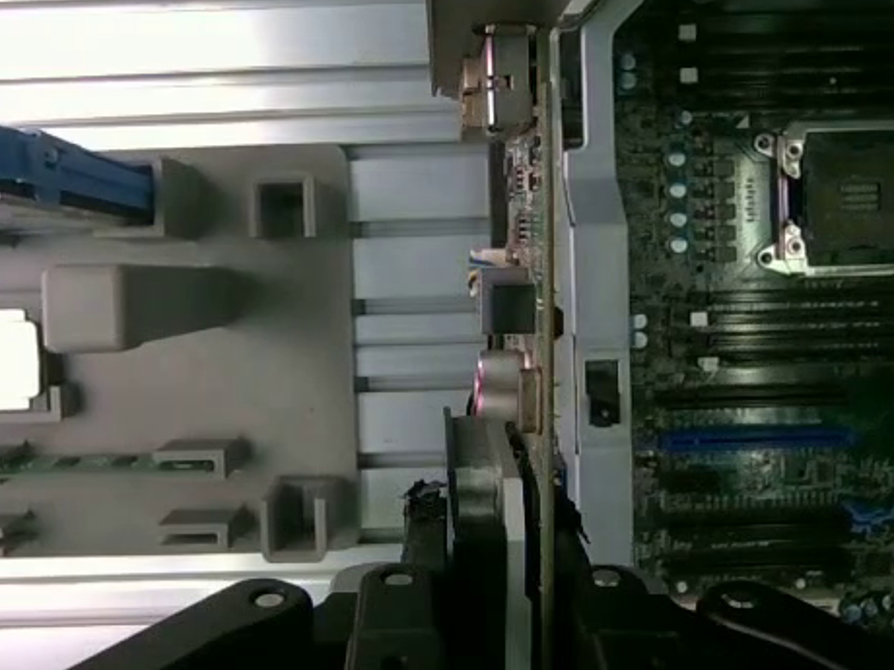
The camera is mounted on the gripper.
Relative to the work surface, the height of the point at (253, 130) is 0 mm.
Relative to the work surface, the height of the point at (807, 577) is 19 mm.
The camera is 394 mm above the work surface.
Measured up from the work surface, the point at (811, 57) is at 20 mm.
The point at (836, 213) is 20 mm above the work surface.
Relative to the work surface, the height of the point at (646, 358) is 18 mm.
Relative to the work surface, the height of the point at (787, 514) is 18 mm.
